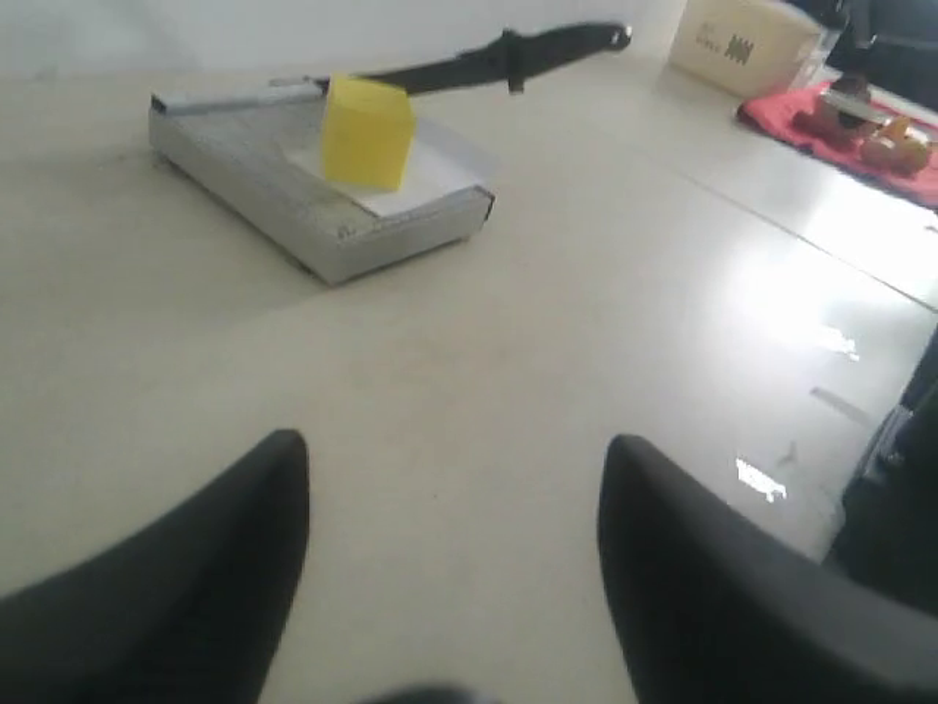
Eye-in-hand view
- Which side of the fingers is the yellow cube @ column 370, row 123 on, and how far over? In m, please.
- left 0.06 meters
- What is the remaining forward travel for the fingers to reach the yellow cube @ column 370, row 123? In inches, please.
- 17 inches
